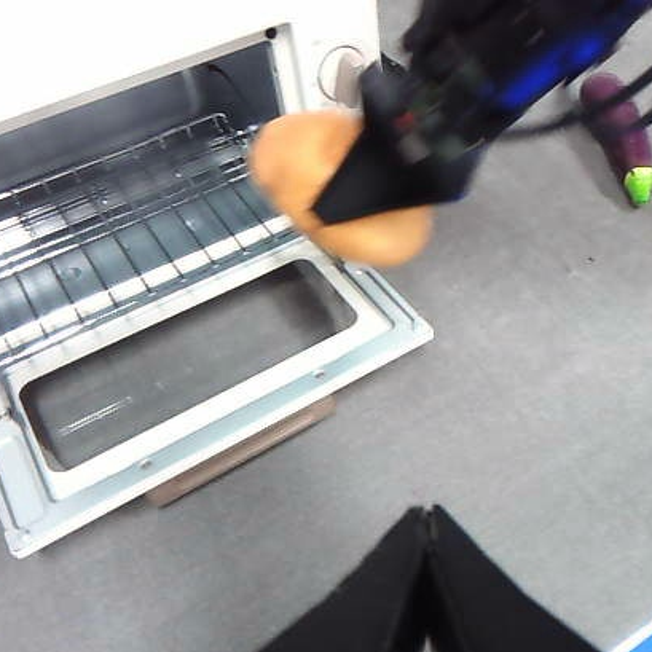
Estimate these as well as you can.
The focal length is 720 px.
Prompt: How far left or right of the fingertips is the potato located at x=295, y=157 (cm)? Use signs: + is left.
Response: +6.8

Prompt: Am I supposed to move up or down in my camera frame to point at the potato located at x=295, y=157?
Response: up

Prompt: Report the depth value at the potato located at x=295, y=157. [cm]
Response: 37.5

